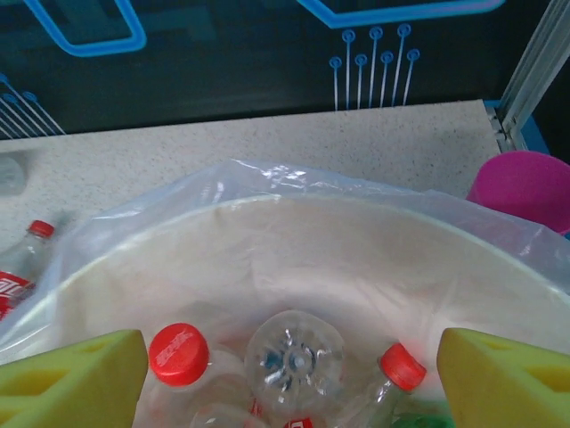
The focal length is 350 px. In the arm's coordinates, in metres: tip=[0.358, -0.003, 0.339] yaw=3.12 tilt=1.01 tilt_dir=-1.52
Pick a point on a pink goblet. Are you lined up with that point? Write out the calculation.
Pink goblet: pixel (525, 187)
Spot straight below the gripper: (319, 393)
Gap right in the image ~ 0.187 m
Gap up in the image ~ 0.159 m
Image right, in the arm's axes = (cos(yaw), sin(yaw)) = (cos(3.12), sin(3.12)) = (-1.000, 0.022)
Image up, in the arm's axes = (-sin(yaw), cos(yaw)) = (-0.022, -1.000)
Move = gap right * image right + gap up * image up = 0.187 * (-1.000, 0.022) + 0.159 * (-0.022, -1.000) = (-0.190, -0.155) m
Goal = tip + move = (0.358, -0.003) + (-0.190, -0.155) = (0.168, -0.158) m
Distance to move = sqrt((-0.190)**2 + (-0.155)**2) = 0.245 m
Lined up (within 0.02 m)? 0.245 >= 0.02, so no
